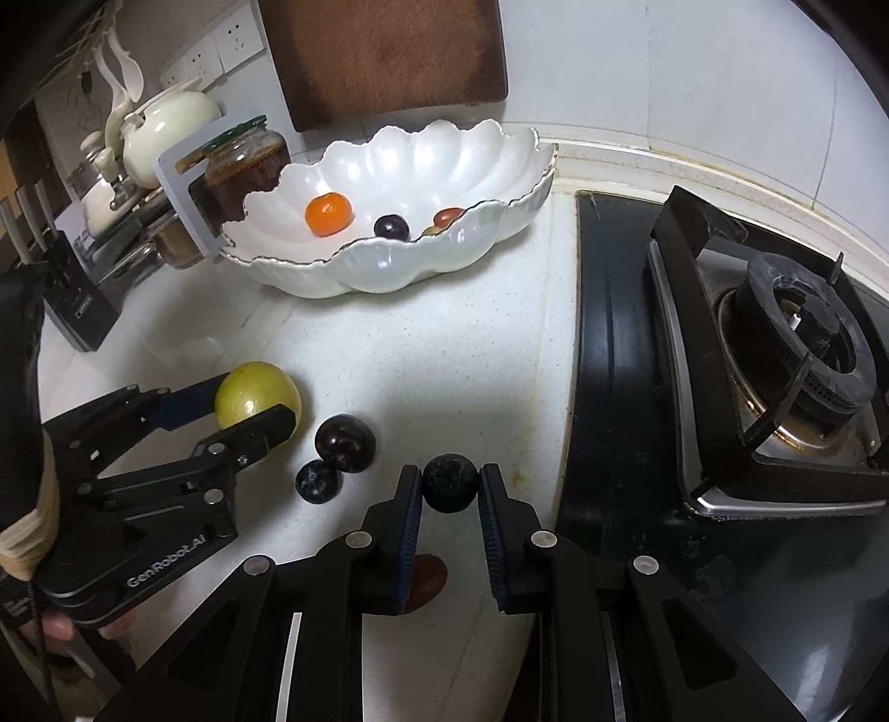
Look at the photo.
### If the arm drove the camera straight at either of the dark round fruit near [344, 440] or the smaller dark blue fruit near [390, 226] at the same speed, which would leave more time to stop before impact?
The smaller dark blue fruit.

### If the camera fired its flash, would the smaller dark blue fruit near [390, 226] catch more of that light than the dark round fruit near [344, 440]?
No.

